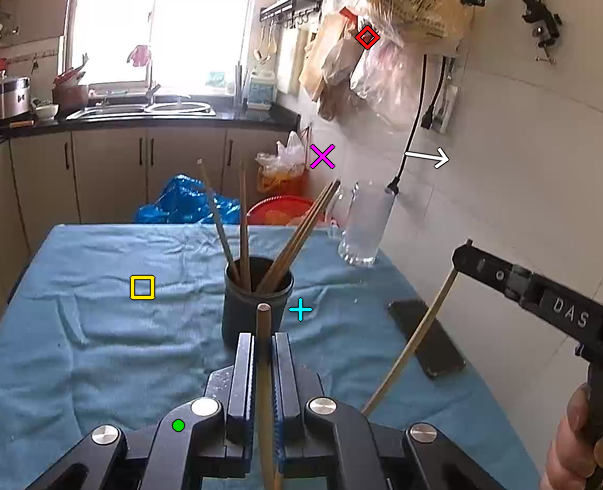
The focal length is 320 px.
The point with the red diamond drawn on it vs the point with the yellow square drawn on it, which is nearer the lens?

point with the yellow square drawn on it

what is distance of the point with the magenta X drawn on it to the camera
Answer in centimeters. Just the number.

126.8

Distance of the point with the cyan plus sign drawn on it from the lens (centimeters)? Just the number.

49.2

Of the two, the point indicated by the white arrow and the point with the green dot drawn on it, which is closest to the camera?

point with the green dot drawn on it

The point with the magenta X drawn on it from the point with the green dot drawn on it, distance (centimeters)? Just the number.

127.4

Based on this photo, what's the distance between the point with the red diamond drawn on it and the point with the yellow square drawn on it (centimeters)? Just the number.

82.9

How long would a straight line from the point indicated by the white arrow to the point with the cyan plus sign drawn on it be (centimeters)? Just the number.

48.4

